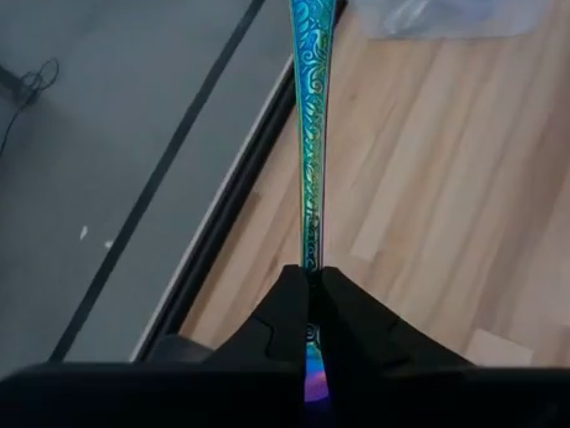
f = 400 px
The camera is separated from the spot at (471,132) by 378 mm.
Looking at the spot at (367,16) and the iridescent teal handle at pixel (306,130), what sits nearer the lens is the iridescent teal handle at pixel (306,130).
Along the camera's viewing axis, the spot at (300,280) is 94 mm out.
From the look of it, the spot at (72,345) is 1506 mm from the camera.
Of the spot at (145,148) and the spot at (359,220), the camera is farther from the spot at (145,148).
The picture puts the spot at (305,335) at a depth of 69 mm.
